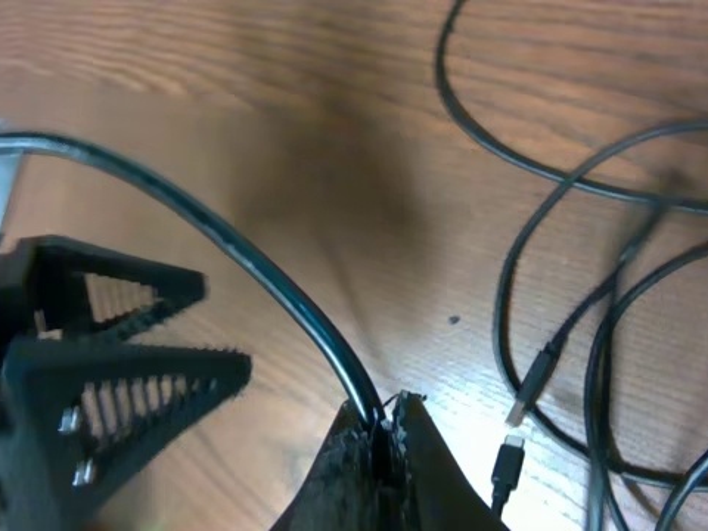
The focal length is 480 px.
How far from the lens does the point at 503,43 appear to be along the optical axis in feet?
0.859

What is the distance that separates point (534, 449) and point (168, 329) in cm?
28.0

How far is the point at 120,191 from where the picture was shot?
42.8 cm

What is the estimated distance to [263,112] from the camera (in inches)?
13.77

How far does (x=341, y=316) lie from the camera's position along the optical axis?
30.2 cm

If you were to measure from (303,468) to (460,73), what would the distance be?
0.261 meters

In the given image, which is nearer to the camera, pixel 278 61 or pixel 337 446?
pixel 337 446

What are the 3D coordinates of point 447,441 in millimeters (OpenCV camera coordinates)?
(51, 96, 260)

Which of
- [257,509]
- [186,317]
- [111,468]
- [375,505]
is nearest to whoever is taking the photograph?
[375,505]

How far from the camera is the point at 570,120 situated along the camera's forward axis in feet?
0.789

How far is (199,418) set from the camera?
19.0 centimetres

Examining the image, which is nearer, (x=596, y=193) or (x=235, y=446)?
(x=596, y=193)

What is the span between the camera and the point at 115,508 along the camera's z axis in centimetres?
39.7

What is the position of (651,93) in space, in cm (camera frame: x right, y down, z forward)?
(14.3, -8.3, 22.2)

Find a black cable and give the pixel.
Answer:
(242, 260)

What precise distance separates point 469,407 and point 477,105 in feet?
0.550

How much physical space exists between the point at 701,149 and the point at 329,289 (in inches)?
8.29

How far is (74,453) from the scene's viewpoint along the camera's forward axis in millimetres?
161
